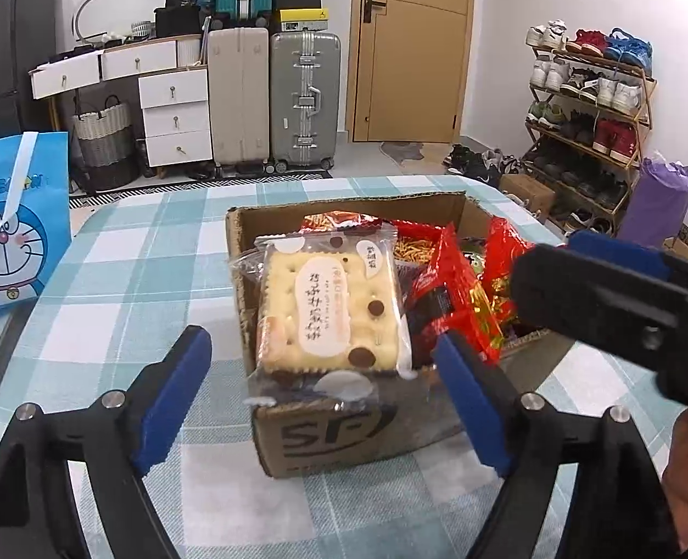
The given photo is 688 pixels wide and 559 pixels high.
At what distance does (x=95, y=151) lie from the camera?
173.2 cm

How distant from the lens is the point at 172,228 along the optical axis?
19.59 inches

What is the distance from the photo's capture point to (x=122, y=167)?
6.306 feet

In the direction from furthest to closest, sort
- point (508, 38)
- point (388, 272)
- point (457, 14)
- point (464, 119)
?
point (464, 119)
point (457, 14)
point (508, 38)
point (388, 272)

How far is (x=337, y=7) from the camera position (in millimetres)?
2067

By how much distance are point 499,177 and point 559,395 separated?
2203mm

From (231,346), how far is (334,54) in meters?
2.176

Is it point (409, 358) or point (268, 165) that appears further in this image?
point (268, 165)

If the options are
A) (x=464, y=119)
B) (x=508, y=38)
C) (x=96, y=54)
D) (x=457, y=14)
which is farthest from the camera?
(x=464, y=119)

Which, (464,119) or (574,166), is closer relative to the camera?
(574,166)

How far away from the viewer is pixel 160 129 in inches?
76.06

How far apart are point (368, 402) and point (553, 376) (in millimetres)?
280

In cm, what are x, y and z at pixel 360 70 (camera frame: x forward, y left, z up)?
(244.9, -16.2, 174.7)

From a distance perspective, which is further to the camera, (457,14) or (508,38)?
(457,14)

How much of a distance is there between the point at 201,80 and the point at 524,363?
2398 millimetres

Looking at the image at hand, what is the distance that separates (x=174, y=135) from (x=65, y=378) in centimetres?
225.6

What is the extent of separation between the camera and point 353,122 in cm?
272.7

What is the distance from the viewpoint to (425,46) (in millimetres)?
2444

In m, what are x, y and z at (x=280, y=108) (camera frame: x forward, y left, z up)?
(2.048, 0.425, 1.151)

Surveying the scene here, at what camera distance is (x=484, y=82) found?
2529 mm

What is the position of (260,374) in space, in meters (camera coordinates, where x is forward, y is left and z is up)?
(0.152, 0.039, -0.045)

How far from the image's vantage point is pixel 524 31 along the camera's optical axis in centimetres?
188.0

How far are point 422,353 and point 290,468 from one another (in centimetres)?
12.9
